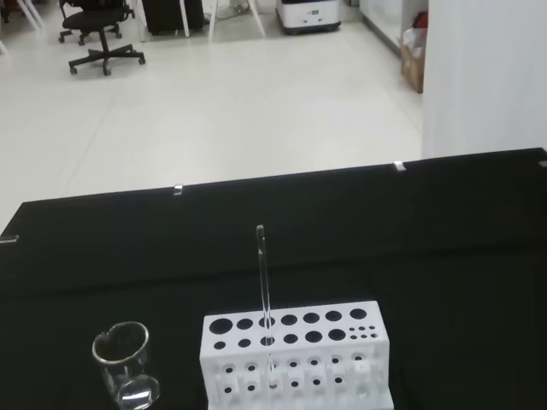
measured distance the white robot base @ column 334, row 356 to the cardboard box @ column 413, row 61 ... 303 cm
